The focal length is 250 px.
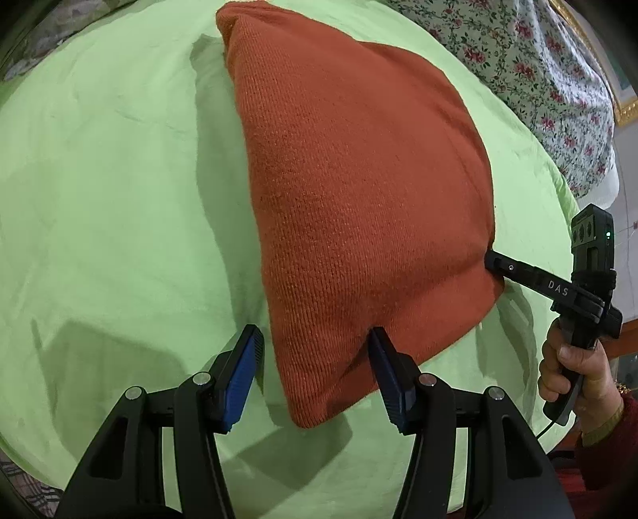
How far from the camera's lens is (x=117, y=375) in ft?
0.27

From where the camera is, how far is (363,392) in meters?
0.12

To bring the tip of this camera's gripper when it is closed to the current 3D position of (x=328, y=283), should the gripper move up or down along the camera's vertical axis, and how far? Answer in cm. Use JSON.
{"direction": "up", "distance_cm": 2.9}

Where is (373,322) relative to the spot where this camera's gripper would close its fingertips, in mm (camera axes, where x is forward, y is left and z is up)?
(-16, -29, 9)

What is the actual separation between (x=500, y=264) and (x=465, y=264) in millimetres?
72

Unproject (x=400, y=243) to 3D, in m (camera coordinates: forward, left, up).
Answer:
(0.111, -0.040, 0.012)

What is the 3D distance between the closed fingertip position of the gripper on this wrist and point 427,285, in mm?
71

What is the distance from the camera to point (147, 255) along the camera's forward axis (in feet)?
0.33

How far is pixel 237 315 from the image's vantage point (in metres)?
0.11

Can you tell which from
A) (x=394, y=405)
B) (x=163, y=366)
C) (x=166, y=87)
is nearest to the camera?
(x=394, y=405)

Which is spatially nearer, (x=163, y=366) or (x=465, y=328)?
(x=163, y=366)

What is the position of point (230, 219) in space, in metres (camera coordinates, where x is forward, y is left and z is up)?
(0.121, 0.043, 0.026)

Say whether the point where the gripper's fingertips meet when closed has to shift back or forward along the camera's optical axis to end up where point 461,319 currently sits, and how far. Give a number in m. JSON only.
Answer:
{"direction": "forward", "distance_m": 0.031}

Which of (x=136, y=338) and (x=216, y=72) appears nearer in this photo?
(x=136, y=338)

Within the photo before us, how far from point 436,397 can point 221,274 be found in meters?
0.10

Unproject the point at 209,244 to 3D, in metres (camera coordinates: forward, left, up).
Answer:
(0.114, 0.052, 0.012)

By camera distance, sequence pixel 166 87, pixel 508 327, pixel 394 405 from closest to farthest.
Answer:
1. pixel 394 405
2. pixel 166 87
3. pixel 508 327

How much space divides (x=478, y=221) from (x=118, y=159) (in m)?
0.27

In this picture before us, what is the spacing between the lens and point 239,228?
12.1cm

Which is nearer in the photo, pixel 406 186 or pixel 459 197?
pixel 406 186

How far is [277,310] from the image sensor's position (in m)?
0.10

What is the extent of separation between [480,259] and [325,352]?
0.17 meters

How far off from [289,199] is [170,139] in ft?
0.32

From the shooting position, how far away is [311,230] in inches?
3.66

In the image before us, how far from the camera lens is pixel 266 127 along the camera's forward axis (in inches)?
3.55

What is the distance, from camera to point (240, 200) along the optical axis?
0.410ft

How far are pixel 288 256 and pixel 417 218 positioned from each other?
74 mm
